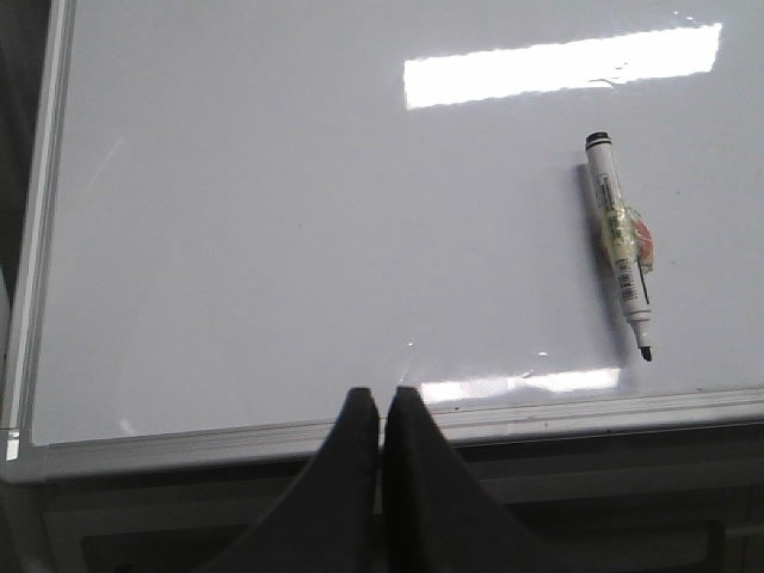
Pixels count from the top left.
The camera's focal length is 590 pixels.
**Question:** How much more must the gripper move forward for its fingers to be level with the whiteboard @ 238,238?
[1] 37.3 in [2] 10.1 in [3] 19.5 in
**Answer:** 2

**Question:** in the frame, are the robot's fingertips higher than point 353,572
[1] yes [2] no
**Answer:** 1

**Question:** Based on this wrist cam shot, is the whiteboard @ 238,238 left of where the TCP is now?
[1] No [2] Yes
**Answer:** 2

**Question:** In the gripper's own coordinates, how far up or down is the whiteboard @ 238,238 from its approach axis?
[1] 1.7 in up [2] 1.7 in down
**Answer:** 2

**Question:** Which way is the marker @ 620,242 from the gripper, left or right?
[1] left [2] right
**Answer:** 2

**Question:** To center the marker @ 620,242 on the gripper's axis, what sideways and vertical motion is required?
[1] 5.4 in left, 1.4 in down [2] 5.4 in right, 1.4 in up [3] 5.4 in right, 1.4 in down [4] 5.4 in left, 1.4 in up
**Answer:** 3

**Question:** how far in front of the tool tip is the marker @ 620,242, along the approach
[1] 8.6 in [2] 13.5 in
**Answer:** 1

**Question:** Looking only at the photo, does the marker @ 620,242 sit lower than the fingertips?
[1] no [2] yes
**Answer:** 1

